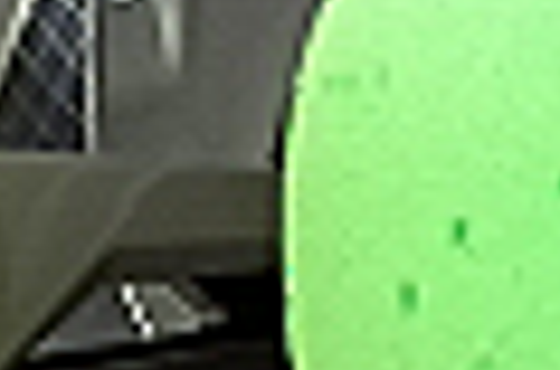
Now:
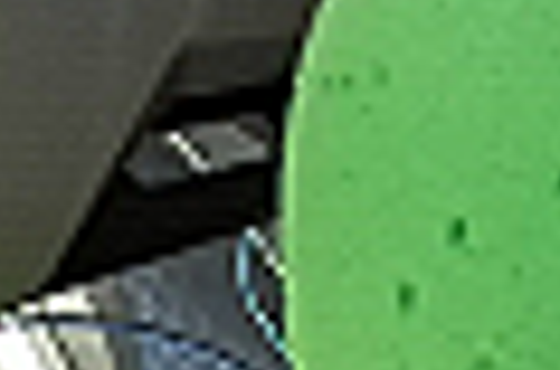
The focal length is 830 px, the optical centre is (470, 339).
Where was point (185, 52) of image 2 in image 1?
[116, 252]
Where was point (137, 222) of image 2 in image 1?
out of view
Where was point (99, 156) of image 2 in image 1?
out of view
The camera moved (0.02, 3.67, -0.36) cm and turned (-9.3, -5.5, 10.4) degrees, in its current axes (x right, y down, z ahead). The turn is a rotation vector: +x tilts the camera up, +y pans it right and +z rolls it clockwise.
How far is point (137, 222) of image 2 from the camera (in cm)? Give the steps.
Match in image 1: out of view, so can't triangulate
Depth by eye: about 22.9 cm
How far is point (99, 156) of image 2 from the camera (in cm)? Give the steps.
Match in image 1: out of view, so can't triangulate
Depth by eye: about 20.6 cm
